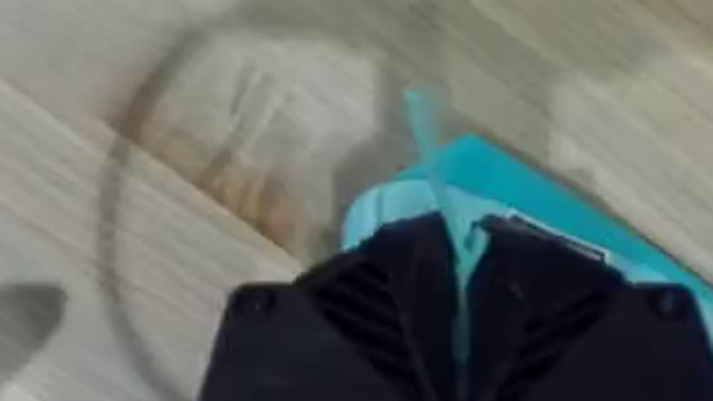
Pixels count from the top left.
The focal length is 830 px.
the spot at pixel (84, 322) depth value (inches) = 11.6
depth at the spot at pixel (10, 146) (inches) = 11.3
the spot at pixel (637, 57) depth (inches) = 10.8
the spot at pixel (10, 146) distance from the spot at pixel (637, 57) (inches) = 8.3
